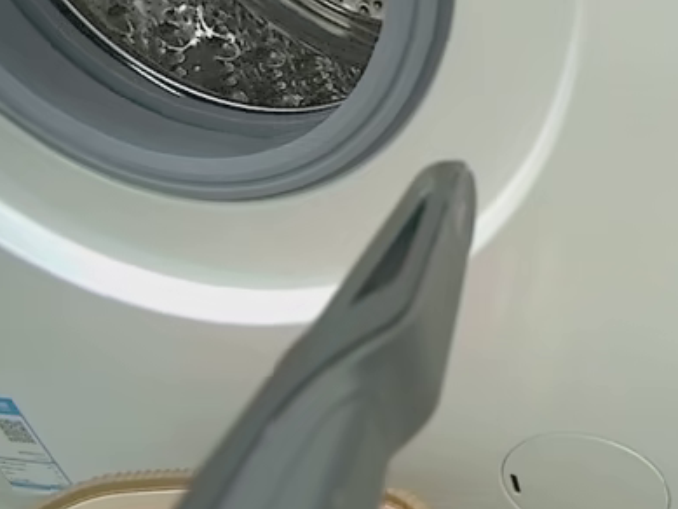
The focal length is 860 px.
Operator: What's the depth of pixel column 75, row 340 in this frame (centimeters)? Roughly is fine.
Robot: Approximately 61 centimetres.
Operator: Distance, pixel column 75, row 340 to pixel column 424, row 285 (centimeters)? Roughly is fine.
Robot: They're about 55 centimetres apart.
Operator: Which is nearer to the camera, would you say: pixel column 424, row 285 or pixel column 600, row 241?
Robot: Looks like pixel column 424, row 285.
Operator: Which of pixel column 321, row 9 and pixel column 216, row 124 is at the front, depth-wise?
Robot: Pixel column 216, row 124, it seems.
